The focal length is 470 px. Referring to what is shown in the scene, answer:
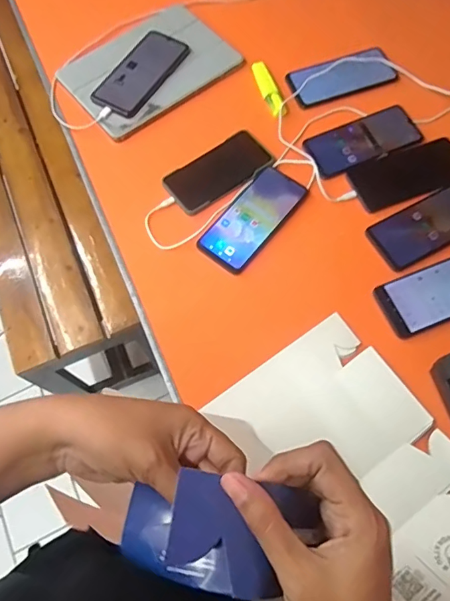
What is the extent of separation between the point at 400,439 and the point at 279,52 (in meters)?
0.746

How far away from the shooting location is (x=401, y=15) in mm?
846

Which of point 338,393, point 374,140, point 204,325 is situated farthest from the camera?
point 374,140

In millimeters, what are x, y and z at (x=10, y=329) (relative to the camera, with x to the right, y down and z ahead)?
(-446, 60, 981)

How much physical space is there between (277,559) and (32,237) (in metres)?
0.989

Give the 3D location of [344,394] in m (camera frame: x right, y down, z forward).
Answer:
(0.142, 0.111, 0.556)

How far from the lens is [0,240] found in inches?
42.53

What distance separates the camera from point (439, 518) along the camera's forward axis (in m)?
0.472

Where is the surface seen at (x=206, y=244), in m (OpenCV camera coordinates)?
(-0.024, -0.076, 0.633)

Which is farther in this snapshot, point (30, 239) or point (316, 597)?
point (30, 239)

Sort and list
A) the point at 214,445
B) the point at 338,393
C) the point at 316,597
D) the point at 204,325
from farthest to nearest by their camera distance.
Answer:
1. the point at 204,325
2. the point at 338,393
3. the point at 214,445
4. the point at 316,597

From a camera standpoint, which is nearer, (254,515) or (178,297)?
(254,515)

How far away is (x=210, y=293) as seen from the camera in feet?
2.051

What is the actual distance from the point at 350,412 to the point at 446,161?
0.386 m

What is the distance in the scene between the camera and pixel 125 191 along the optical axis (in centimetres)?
69.0

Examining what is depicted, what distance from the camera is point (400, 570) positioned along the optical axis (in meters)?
0.447

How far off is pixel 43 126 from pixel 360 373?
3.340 ft

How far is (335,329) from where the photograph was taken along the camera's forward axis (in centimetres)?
57.9

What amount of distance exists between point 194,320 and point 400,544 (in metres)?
0.342

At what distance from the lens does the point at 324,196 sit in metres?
0.658

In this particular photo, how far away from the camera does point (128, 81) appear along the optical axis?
0.728 meters

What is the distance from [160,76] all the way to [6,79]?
2.433 ft
